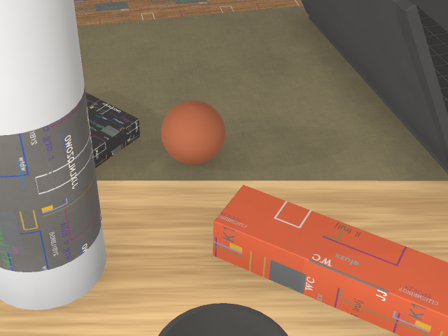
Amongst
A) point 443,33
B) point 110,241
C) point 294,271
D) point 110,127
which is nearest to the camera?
point 294,271

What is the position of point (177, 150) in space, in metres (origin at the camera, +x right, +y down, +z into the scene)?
(-0.039, -0.015, 0.583)

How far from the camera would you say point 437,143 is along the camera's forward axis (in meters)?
0.584

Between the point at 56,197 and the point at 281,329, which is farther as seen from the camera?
the point at 56,197

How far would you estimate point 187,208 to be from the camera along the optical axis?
57.0cm

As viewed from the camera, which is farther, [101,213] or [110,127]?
[110,127]

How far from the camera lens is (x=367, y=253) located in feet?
1.591

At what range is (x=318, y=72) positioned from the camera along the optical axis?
733mm

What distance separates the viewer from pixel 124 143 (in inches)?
24.55

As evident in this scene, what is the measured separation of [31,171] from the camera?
1.340 ft

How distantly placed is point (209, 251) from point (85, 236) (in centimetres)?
10.6

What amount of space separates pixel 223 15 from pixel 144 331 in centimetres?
45.7

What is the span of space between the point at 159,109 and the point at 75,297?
0.239 meters

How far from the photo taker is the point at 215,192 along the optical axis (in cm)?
58.6

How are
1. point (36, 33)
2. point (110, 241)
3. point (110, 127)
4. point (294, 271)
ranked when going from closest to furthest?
point (36, 33) → point (294, 271) → point (110, 241) → point (110, 127)

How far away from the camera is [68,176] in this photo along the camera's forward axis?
42.8cm

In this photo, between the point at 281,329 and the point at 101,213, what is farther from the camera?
the point at 101,213

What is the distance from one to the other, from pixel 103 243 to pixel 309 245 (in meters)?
0.150

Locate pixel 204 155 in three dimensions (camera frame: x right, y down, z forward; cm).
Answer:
(-1.6, -1.1, 58.6)

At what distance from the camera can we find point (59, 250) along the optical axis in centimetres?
45.7

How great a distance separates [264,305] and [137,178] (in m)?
0.170

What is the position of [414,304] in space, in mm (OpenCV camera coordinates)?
(124, 90, 454)

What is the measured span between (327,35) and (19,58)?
0.478 meters
